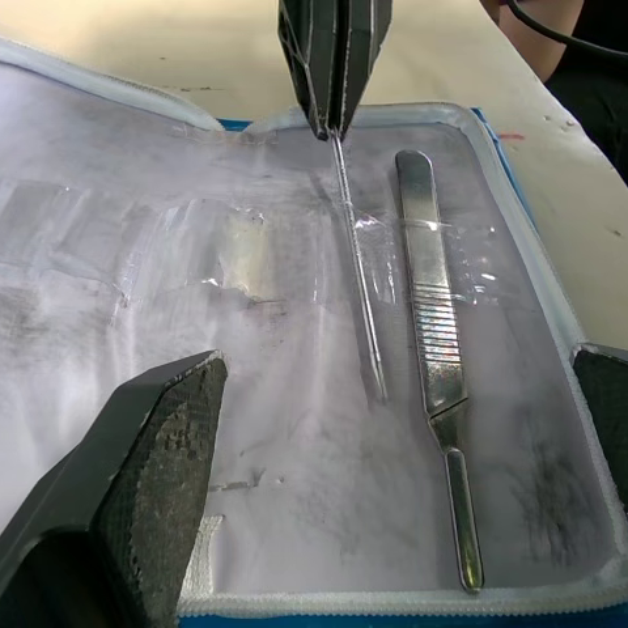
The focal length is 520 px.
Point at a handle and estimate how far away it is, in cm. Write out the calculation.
Pixel: (470, 559)
Endpoints: (452, 449), (474, 591)
Apparent span = √((474 − 452)² + (591 − 449)²) = 144 px
Actual span ≈ 2.4 cm
Distance = focal length × actual span / apparent span = 520 × 2.4 / 144 = 8.7 cm
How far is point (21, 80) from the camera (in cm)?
18.2
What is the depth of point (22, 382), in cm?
10.0
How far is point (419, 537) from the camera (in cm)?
8.4
